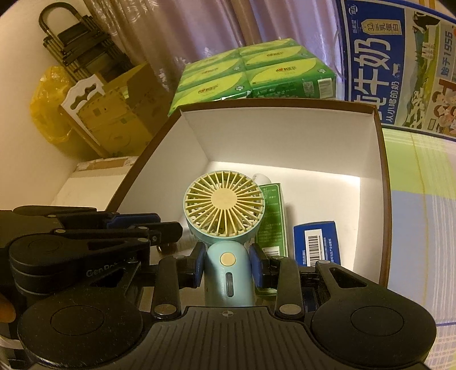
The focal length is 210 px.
width of the small fan at x=224, y=203 (mm): 54
real distance the small fan at x=224, y=203 to the green carton at x=309, y=77 (mm): 239
camera range to the green carton at x=309, y=77 (mm): 254
